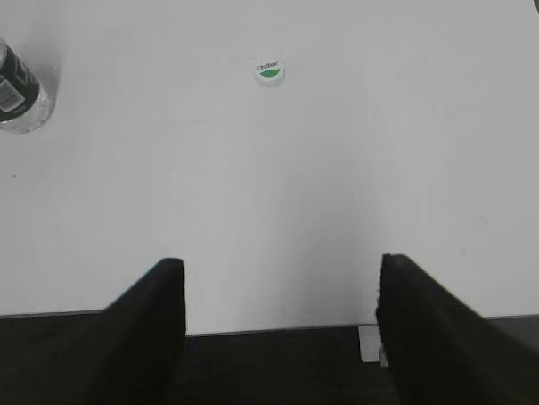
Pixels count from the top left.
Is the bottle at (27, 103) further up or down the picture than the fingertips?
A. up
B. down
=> A
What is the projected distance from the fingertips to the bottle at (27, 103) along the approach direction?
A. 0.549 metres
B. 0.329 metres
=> B
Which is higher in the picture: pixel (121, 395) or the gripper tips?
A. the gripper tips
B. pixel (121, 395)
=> A
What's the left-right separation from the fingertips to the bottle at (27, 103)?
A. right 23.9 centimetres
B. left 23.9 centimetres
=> B
